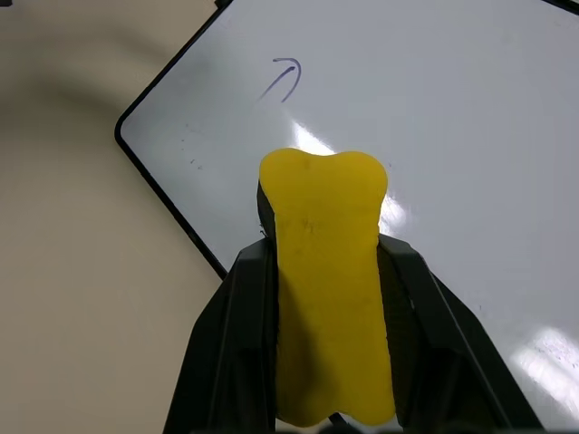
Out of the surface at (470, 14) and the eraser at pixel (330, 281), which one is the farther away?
surface at (470, 14)
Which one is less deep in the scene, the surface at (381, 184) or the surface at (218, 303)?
surface at (218, 303)
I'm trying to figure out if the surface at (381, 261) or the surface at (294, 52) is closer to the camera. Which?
surface at (381, 261)
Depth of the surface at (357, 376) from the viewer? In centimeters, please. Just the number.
8.1
